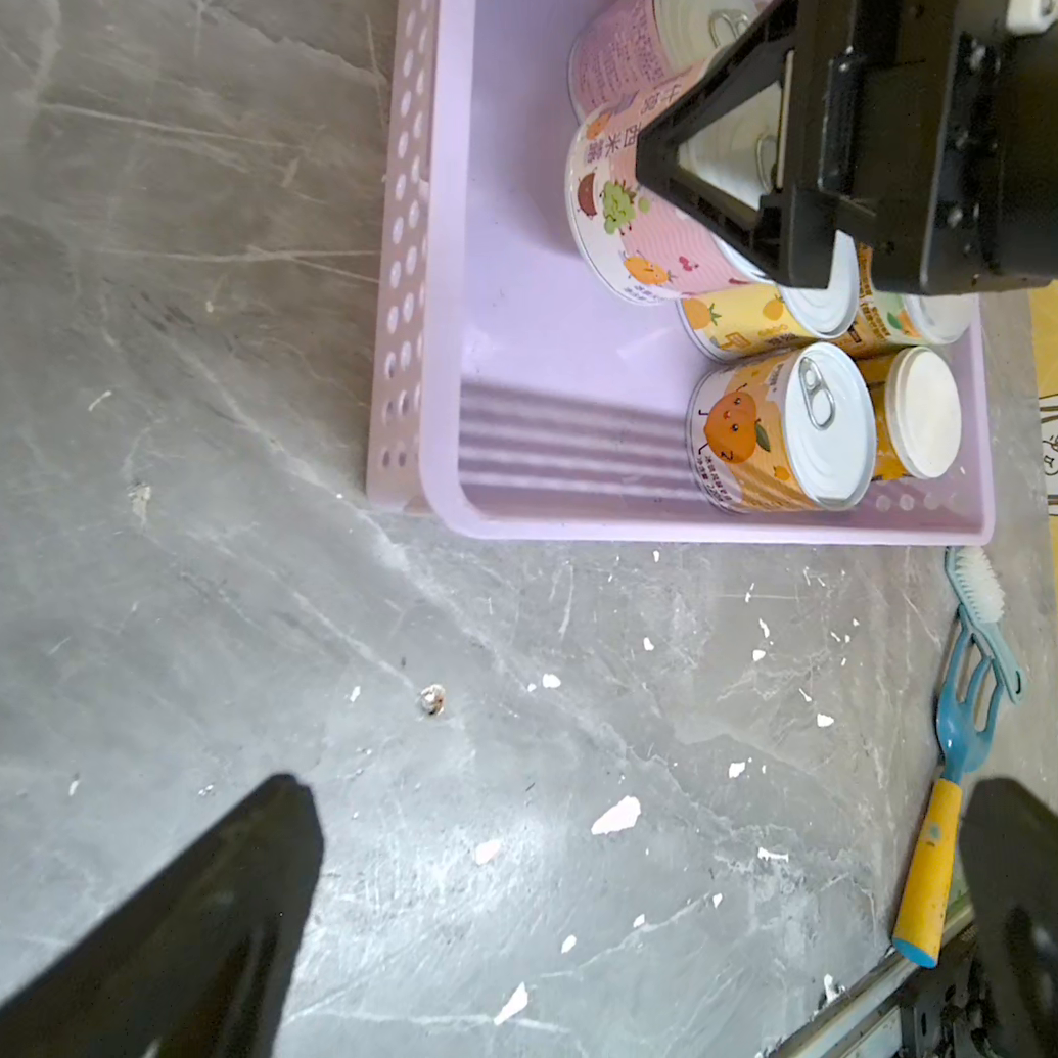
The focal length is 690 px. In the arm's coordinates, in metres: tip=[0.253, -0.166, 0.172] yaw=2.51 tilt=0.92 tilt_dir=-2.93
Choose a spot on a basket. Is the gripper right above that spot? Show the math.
Basket: at (534, 379)
Spot straight below the gripper: (284, 667)
Offset right in the image ≈ 0.090 m
Offset up in the image ≈ 0.102 m
Image right, in the arm's axes = (cos(yaw), sin(yaw)) = (cos(2.51), sin(2.51)) = (-0.807, 0.590)
Image up, in the arm's axes = (-sin(yaw), cos(yaw)) = (-0.590, -0.807)
Move = offset right × image right + offset up × image up = 0.090 × (-0.807, 0.590) + 0.102 × (-0.590, -0.807) = (-0.133, -0.029) m
Goal = tip + move = (0.253, -0.166) + (-0.133, -0.029) = (0.120, -0.195) m
Length of the move = √((-0.133)² + (-0.029)²) = 0.136 m
Lined up (within 0.02 m)? 0.136 ≥ 0.02, so no
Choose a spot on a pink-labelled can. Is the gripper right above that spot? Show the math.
Pink-labelled can: at (683, 13)
Spot straight below the gripper: (284, 667)
Offset right in the image ≈ 0.123 m
Offset up in the image ≈ 0.247 m
Image right, in the arm's axes = (cos(yaw), sin(yaw)) = (cos(2.51), sin(2.51)) = (-0.807, 0.590)
Image up, in the arm's axes = (-sin(yaw), cos(yaw)) = (-0.590, -0.807)
Move = offset right × image right + offset up × image up = 0.123 × (-0.807, 0.590) + 0.247 × (-0.590, -0.807) = (-0.245, -0.127) m
Goal = tip + move = (0.253, -0.166) + (-0.245, -0.127) = (0.008, -0.293) m
Length of the move = √((-0.245)² + (-0.127)²) = 0.276 m
Lined up (within 0.02 m)? 0.276 ≥ 0.02, so no
